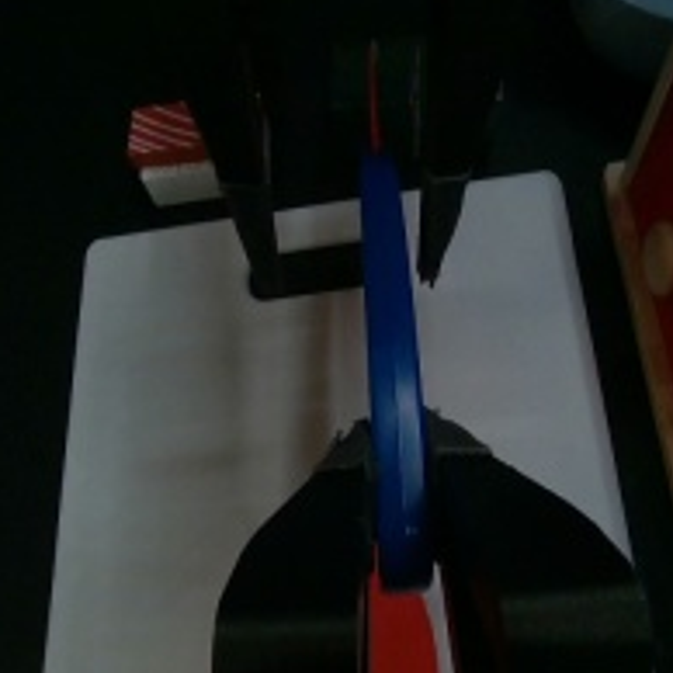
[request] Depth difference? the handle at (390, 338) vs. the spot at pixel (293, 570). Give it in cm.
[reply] 5.3 centimetres
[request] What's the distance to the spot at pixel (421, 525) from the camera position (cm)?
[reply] 11.3 centimetres
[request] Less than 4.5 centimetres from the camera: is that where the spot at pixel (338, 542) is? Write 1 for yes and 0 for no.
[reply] 0
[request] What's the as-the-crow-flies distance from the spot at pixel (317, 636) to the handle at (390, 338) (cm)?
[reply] 7.1 centimetres
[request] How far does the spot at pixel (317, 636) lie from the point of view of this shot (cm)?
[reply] 7.0 centimetres
